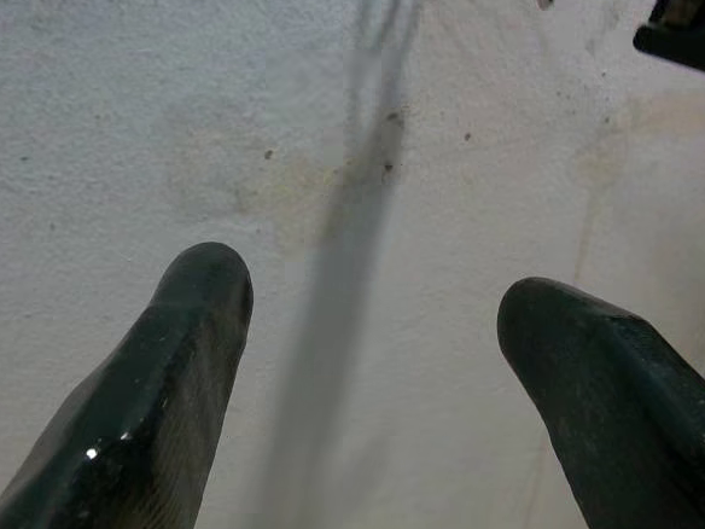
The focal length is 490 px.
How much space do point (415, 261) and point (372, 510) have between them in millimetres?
224

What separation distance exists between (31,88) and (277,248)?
0.421 ft

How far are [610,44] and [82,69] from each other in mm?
301

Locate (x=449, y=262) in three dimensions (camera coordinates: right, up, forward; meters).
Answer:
(0.065, 0.002, 0.330)

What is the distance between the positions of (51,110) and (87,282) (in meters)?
0.08

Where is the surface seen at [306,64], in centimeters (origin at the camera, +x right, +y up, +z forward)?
(-2.2, 9.4, 23.1)

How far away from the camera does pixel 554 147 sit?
33.1 cm

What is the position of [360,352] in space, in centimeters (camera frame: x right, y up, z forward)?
(0.5, -5.7, 32.6)

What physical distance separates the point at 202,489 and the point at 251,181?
0.18m

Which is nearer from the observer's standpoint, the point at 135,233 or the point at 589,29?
the point at 135,233

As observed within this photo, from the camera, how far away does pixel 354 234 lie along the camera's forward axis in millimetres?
287

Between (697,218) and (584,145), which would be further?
(697,218)

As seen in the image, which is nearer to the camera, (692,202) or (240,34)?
(240,34)

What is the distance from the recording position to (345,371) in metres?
0.33

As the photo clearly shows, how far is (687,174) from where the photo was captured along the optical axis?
0.41 meters

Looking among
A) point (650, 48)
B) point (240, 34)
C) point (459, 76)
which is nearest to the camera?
point (650, 48)

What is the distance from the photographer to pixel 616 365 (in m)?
0.07

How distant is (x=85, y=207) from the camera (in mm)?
209

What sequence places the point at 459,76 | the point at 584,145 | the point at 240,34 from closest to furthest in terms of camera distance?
the point at 240,34 → the point at 459,76 → the point at 584,145

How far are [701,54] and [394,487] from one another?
14.19 inches

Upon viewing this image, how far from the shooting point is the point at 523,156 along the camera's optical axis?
1.055 ft

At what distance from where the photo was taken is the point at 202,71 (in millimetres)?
209

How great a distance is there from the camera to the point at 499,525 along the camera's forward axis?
49.7 centimetres
